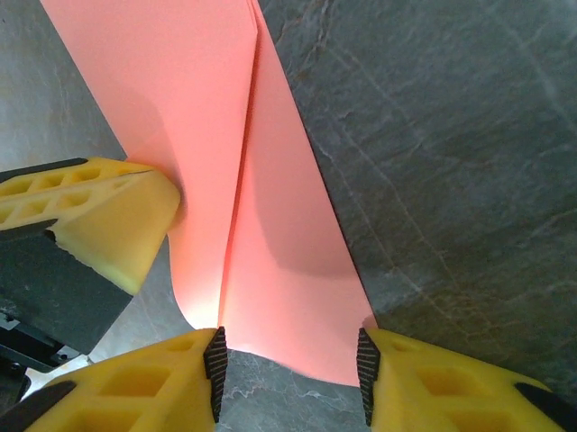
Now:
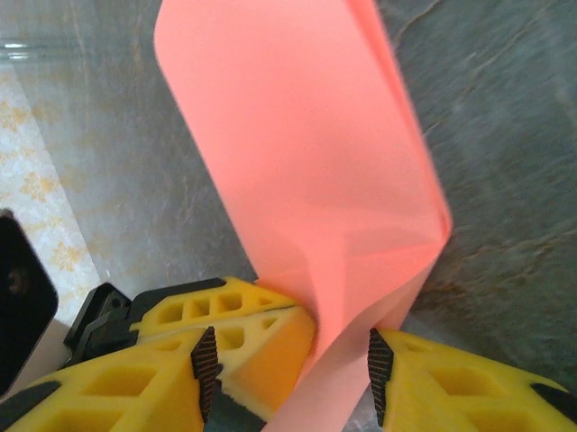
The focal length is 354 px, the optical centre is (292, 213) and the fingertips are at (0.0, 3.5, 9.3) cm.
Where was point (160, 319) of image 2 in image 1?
[3, 192]
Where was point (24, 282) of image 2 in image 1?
out of view
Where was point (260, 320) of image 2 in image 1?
[110, 183]
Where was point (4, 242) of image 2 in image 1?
out of view
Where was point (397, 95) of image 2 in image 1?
out of view
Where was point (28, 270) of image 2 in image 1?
out of view
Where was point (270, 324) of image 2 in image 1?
[121, 185]
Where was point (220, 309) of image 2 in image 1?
[74, 180]
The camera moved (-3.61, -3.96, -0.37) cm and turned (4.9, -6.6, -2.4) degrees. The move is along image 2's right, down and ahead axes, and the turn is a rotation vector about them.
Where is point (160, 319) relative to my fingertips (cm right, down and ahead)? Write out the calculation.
Match in image 1: (3, 192)
Lens distortion: small
Corrected for the turn = (3, 192) rotated by (-4.9, 6.6, 2.4) degrees = (66, 213)
Disparity in y = 213 - 319 = -106 px
Pixels from centre = 213 - 213 = 0 px
Depth = (focal length × move down - pixels from centre × move ahead) / disparity = (354 × (-3.96) - 0 × (-0.37)) / (-106) = (-1401.84 - 0) / (-106) = -1401.84 / (-106) = 13.2 cm
Right of the camera = (x - centre x) × depth / focal length = (160 - 292) × 13.2 / 354 = -4.9 cm
Down from the camera = (y - centre y) × depth / focal length = (319 - 213) × 13.2 / 354 = 4.0 cm
From the fingertips = (right, down, depth) - fingertips = (-4.9, 4.0, 13.2) - (0.0, 3.5, 9.3) = (-4.9, 0.5, 3.9) cm
Between the fingers? no
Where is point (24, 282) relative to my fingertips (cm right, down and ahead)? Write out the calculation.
Match in image 1: out of view, so can't triangulate
Depth ≈ 11.7 cm
Right of the camera = (x - centre x) × depth / focal length = (24 - 292) × 11.7 / 354 = -8.9 cm
Down from the camera = (y - centre y) × depth / focal length = (282 - 213) × 11.7 / 354 = 2.3 cm
From the fingertips = (right, down, depth) - fingertips = (-8.9, 2.3, 11.7) - (0.0, 3.5, 9.3) = (-8.9, -1.2, 2.4) cm
Between the fingers? no
